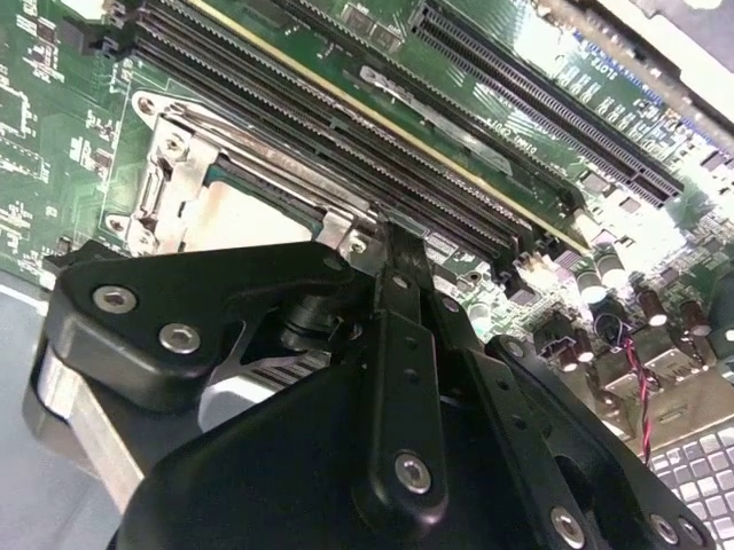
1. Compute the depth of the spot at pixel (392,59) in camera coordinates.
12.7 centimetres
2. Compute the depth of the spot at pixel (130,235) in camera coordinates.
17.7 centimetres
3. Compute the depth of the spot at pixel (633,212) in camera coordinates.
14.6 centimetres
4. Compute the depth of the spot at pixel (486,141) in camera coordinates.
13.4 centimetres
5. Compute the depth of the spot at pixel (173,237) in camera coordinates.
17.2 centimetres
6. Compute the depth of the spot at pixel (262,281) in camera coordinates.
9.3 centimetres
